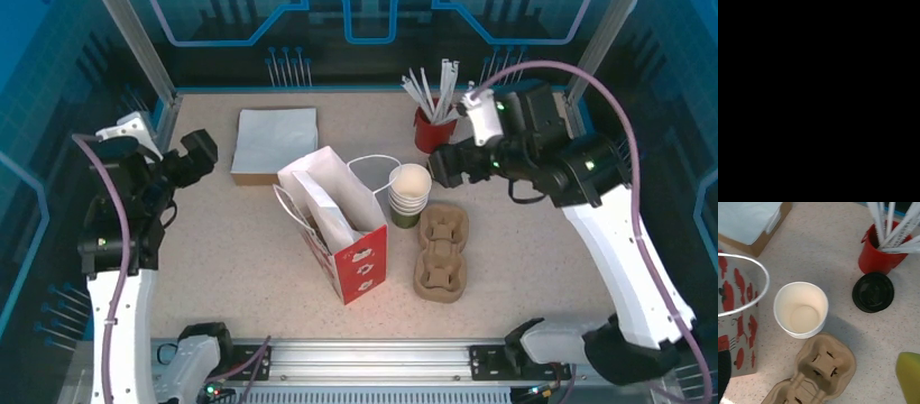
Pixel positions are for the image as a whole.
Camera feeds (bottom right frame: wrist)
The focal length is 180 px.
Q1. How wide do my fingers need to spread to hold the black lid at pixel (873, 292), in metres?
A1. It's about 0.096 m across.

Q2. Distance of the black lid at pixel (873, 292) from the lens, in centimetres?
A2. About 42.6 cm from the camera.

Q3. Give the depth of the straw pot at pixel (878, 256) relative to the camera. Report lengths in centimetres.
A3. 40.7 cm.

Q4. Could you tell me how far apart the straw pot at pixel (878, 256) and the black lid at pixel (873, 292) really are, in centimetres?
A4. Around 8.2 cm, point to point.

